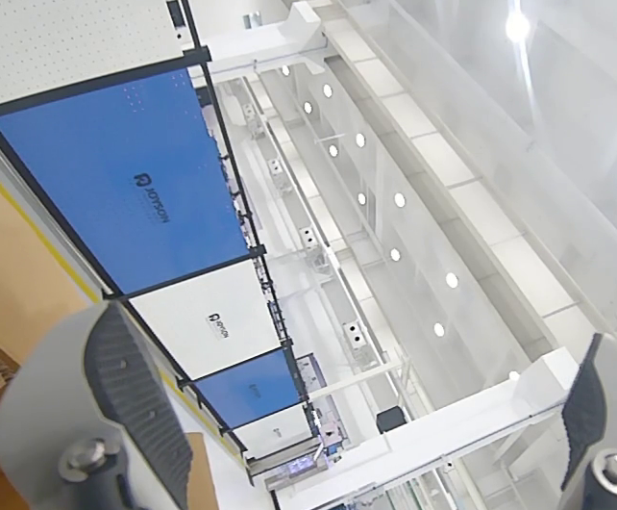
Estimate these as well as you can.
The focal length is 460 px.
The point at 296,63 has a depth from the camera of 8.51 m.
Relative to the camera, the point at 121,251 sits at a depth of 3.14 m.
Along the camera's viewing axis, the point at 231,185 is 3.08 m out.
From where the picture was taken, the point at 411,165 is about 7.70 m away.
